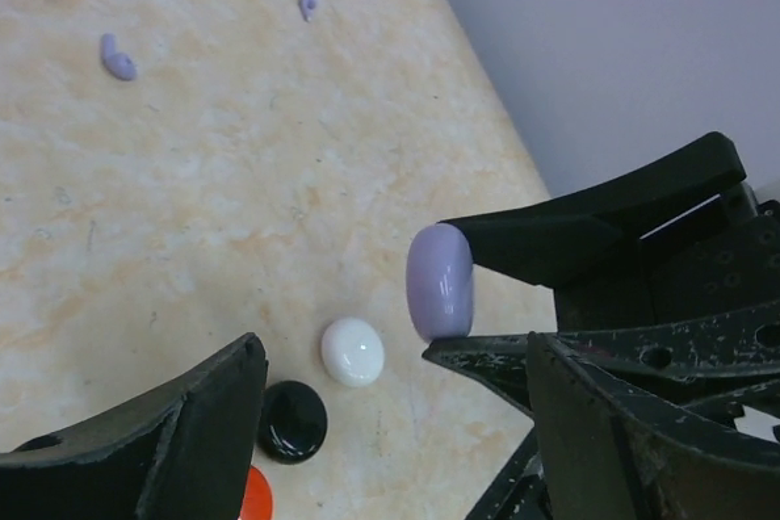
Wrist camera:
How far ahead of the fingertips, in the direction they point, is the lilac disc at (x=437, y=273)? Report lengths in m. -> roughly 0.040 m
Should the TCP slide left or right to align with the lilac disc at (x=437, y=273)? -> right
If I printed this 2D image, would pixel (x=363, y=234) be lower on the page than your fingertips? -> no
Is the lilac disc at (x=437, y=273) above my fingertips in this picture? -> yes
